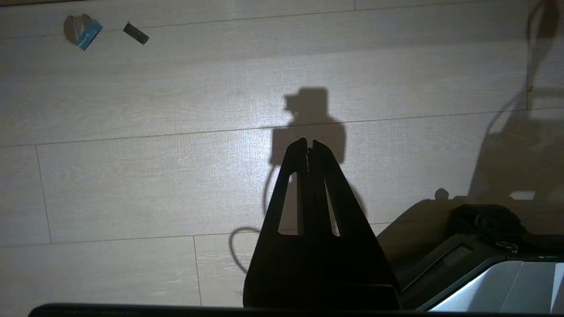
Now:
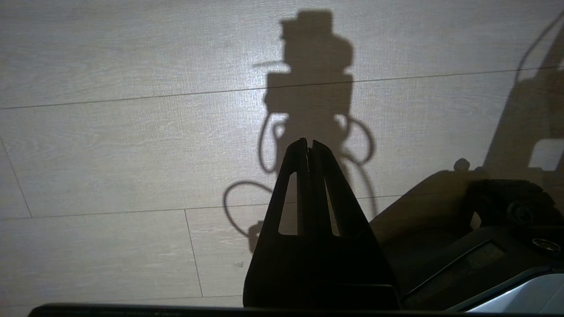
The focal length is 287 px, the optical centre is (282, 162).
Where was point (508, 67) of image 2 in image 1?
[469, 110]
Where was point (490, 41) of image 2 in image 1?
[450, 91]
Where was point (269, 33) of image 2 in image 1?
[273, 84]
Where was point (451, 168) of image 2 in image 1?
[432, 197]
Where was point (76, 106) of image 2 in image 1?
[109, 141]
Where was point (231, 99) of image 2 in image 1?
[240, 137]
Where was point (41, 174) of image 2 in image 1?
[68, 201]
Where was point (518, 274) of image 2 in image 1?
[481, 263]
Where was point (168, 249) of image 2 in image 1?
[174, 276]
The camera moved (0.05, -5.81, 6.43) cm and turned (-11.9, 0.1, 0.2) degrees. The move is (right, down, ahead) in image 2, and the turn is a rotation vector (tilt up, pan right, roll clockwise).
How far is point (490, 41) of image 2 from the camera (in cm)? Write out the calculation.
Same point in image 1: (450, 91)
Lens distortion: small
Without the rotation = (450, 91) rotated by (11.9, -0.1, -0.2) degrees = (462, 23)
Shift in x = 462 - 490 = -28 px
Pixels from centre = 462 - 282 = 180 px
Depth = (focal length · move right - pixels from centre · move ahead) / shift = (287 · 0.05 - 180 · 6.43) / (-28) = (14.35 - 1157.4) / (-28) = -1143.05 / (-28) = 40.8 cm
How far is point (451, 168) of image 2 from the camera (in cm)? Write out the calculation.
Same point in image 1: (432, 197)
Lens distortion: small
Without the rotation = (432, 197) rotated by (11.9, -0.1, -0.2) degrees = (431, 137)
Shift in y = 137 - 168 = -31 px
Pixels from centre = 137 - 162 = -25 px
Depth = (focal length · move down - pixels from centre · move ahead) / shift = (287 · (-5.81) - (-25) · 6.43) / (-31) = (-1667.47 - (-160.75)) / (-31) = -1506.72 / (-31) = 48.6 cm
